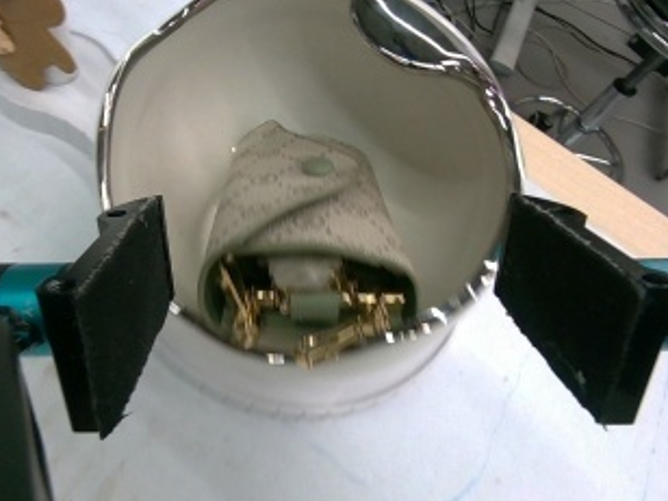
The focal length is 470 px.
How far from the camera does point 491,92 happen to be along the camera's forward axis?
0.135 meters

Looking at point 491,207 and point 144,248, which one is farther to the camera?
point 491,207

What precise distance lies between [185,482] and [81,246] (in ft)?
0.349

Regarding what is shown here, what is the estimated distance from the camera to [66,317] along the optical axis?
6.5 cm

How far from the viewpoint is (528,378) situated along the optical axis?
233 mm

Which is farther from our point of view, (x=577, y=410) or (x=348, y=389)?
(x=577, y=410)

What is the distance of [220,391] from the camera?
178 mm

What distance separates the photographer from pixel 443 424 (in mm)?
209

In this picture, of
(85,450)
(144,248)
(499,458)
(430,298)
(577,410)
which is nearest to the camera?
(144,248)

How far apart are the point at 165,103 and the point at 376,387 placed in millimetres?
135

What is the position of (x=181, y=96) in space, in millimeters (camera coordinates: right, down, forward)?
(-54, -55, 163)

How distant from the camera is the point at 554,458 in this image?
0.714ft

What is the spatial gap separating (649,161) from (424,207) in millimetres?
1495

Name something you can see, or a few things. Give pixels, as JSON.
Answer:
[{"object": "folded pouch", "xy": [300, 215]}]

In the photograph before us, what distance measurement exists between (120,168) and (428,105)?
0.098m

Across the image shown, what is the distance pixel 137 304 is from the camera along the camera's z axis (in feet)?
0.284

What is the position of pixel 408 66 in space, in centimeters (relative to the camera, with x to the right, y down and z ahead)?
(2.1, -5.2, 13.5)

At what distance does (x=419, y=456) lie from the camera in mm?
199
